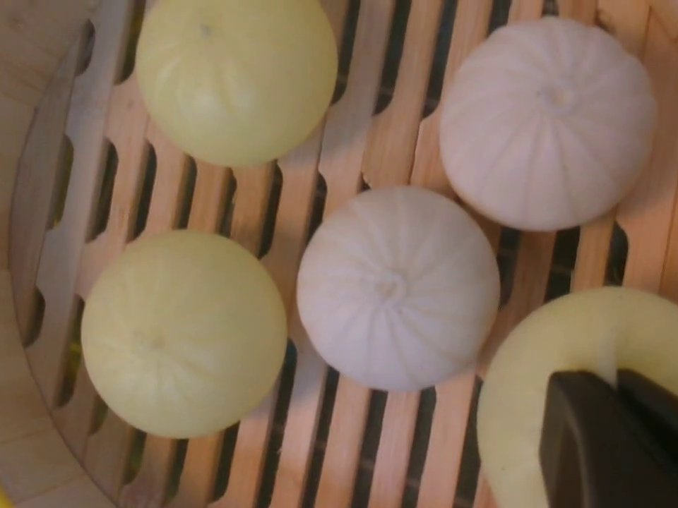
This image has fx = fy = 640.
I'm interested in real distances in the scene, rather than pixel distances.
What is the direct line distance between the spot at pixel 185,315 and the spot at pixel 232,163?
roughly 0.046 metres
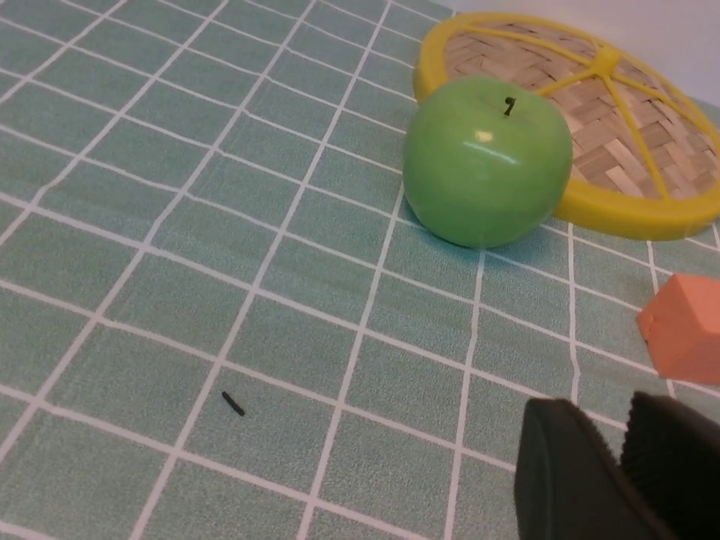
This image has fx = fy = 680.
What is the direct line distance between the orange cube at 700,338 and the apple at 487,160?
roughly 0.120 metres
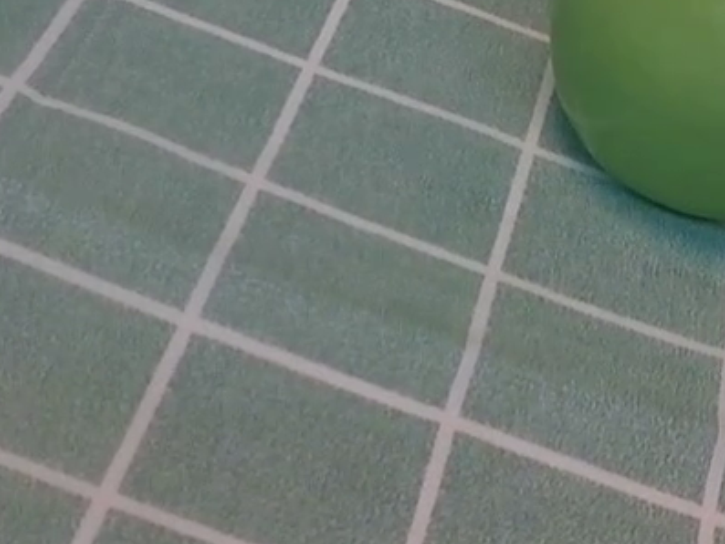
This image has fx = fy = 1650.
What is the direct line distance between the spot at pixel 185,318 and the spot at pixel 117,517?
roughly 0.043 metres
